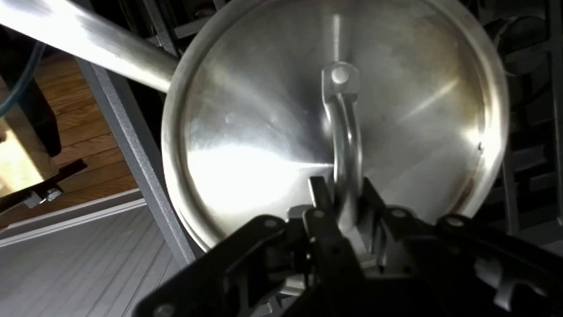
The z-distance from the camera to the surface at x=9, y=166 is 370mm.
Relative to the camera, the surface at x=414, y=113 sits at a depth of 177mm.
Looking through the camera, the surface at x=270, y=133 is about 177mm away.
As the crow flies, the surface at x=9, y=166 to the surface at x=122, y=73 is 282mm.
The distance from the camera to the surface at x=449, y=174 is 185mm.
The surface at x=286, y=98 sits 173mm from the camera.
